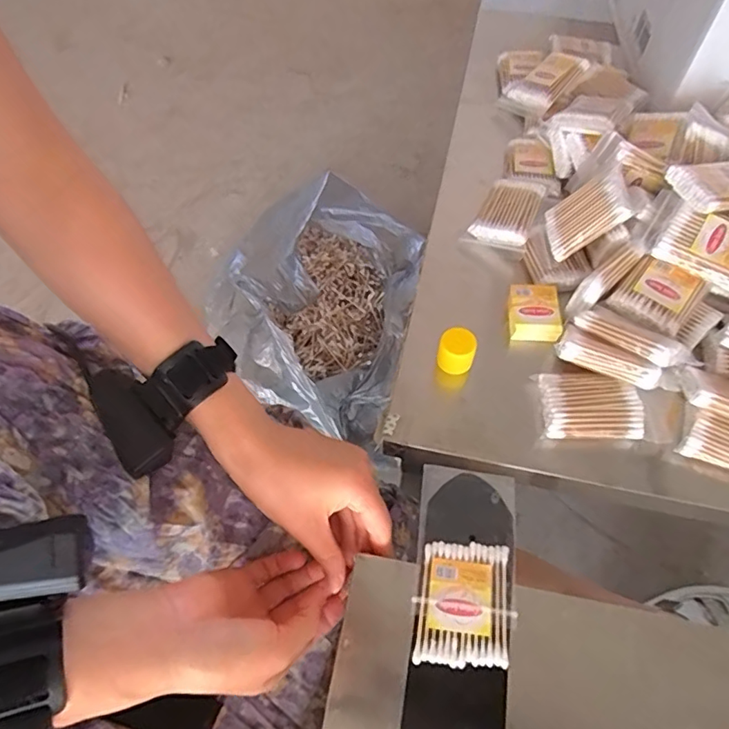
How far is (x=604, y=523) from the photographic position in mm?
851

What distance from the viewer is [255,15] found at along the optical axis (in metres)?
1.755

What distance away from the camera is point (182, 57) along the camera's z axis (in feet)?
5.235

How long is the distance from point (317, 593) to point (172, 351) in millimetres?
201

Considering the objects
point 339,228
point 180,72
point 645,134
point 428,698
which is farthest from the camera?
point 180,72

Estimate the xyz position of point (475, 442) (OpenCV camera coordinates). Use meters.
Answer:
(0.087, 0.061, 0.416)

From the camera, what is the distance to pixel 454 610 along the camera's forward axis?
33.9cm

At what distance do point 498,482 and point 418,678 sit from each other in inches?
5.54

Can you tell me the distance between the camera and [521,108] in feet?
1.996

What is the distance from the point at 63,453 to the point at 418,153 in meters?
1.158

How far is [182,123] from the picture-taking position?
4.742ft

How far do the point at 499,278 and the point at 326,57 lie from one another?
141.9 centimetres

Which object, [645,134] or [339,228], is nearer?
[645,134]

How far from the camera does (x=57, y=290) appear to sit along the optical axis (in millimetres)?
347

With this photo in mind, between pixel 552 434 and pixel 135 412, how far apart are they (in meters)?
0.302

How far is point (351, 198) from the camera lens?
104.5cm

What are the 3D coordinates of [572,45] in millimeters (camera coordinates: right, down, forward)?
(262, -402, 671)

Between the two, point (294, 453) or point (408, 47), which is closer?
point (294, 453)

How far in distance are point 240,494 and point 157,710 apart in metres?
0.154

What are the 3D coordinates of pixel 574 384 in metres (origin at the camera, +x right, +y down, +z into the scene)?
(0.166, 0.016, 0.421)

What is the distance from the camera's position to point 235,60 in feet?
5.298

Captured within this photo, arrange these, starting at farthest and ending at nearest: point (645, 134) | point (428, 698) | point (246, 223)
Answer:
point (246, 223) > point (645, 134) > point (428, 698)

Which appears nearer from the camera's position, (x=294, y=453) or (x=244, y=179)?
(x=294, y=453)
